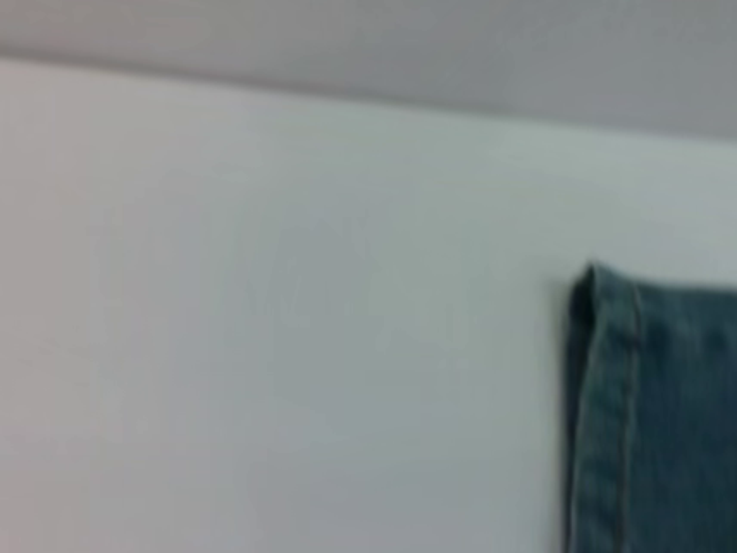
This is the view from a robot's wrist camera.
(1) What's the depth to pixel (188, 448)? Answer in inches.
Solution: 12.4
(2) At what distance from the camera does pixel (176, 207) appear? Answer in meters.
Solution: 0.375
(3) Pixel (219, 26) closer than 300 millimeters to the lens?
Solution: No
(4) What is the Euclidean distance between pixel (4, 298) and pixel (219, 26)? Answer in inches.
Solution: 5.1
